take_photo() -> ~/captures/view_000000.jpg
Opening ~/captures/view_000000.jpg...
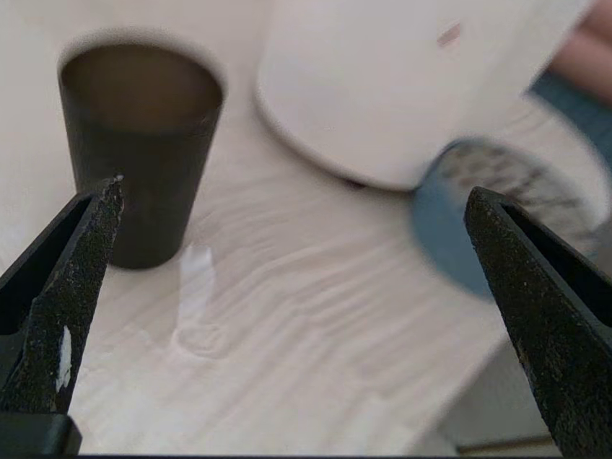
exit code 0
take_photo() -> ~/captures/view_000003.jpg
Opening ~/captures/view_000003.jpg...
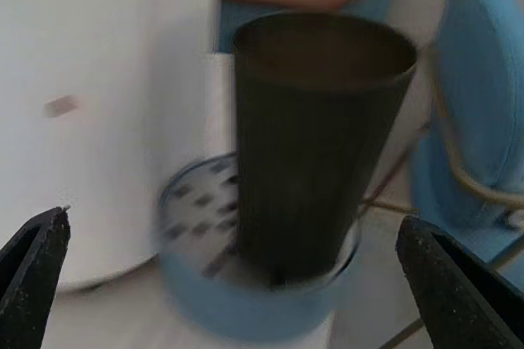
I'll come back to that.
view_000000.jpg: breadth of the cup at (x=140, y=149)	7.0 cm
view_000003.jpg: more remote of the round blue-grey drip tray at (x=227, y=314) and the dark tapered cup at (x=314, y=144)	The round blue-grey drip tray
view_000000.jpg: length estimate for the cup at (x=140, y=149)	12.5 cm
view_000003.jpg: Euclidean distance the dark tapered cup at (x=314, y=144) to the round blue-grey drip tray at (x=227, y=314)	12.0 cm
